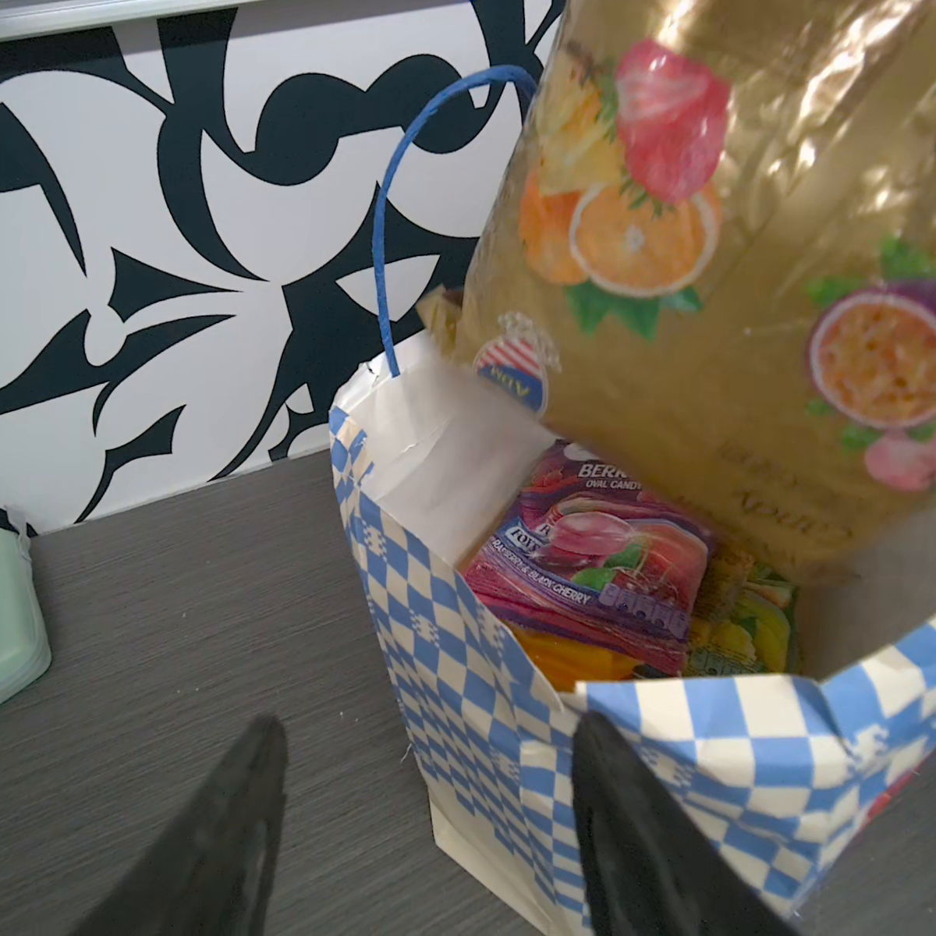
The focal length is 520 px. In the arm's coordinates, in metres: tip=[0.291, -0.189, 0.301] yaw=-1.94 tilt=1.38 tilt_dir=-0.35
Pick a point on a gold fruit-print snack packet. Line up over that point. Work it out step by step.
Gold fruit-print snack packet: pixel (791, 284)
Where the gripper would land: below the image
Gap right in the image ~ 0.102 m
Gap up in the image ~ 0.089 m
Image right, in the arm's axes = (cos(yaw), sin(yaw)) = (cos(-1.94), sin(-1.94)) = (-0.361, -0.933)
Image up, in the arm's axes = (-sin(yaw), cos(yaw)) = (0.933, -0.361)
Move = gap right * image right + gap up * image up = 0.102 * (-0.361, -0.933) + 0.089 * (0.933, -0.361) = (0.046, -0.127) m
Target = tip + move = (0.291, -0.189) + (0.046, -0.127) = (0.337, -0.316) m
Length of the move = sqrt(0.046**2 + (-0.127)**2) = 0.135 m
Lined up to begin with (within 0.02 m)? 0.135 >= 0.02, so no
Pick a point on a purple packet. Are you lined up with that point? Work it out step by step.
Purple packet: pixel (586, 566)
Where the gripper would land: below the image
Gap right in the image ~ 0.083 m
Gap up in the image ~ 0.150 m
Image right, in the arm's axes = (cos(yaw), sin(yaw)) = (cos(-1.94), sin(-1.94)) = (-0.361, -0.933)
Image up, in the arm's axes = (-sin(yaw), cos(yaw)) = (0.933, -0.361)
Move = gap right * image right + gap up * image up = 0.083 * (-0.361, -0.933) + 0.150 * (0.933, -0.361) = (0.110, -0.132) m
Target = tip + move = (0.291, -0.189) + (0.110, -0.132) = (0.401, -0.321) m
Length of the move = sqrt(0.110**2 + (-0.132)**2) = 0.172 m
Lined up (within 0.02 m)? 0.172 >= 0.02, so no
